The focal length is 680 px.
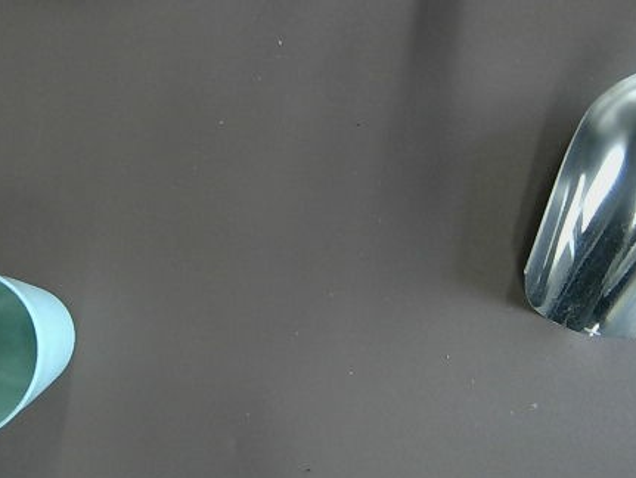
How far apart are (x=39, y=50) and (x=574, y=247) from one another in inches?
12.34

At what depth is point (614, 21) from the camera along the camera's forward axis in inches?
15.37

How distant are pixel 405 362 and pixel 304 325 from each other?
0.058 meters

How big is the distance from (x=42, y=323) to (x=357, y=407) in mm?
173

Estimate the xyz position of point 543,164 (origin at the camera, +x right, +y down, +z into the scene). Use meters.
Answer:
(0.125, -0.042, 0.387)

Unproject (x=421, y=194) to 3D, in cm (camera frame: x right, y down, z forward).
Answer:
(5.7, -2.5, 38.4)

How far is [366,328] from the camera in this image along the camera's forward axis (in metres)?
0.381

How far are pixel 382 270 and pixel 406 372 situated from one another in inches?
2.24

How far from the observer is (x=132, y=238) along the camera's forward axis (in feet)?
1.239

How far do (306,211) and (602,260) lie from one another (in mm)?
158

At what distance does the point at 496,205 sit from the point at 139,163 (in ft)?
0.660

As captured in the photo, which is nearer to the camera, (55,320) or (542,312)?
(55,320)

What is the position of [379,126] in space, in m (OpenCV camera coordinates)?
(0.035, -0.064, 0.384)

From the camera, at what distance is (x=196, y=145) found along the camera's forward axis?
0.380 metres

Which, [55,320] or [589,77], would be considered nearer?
[55,320]

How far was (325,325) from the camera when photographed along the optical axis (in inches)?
14.98

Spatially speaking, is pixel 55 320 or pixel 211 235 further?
pixel 211 235

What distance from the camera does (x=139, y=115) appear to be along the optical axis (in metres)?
0.379

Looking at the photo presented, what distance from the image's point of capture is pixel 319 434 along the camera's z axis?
379 millimetres

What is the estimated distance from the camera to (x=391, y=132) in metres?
0.384

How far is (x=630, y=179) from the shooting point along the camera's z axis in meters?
0.359
